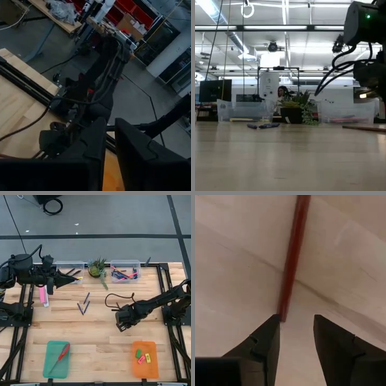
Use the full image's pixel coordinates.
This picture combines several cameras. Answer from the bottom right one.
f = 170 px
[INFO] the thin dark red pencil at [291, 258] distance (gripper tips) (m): 0.04
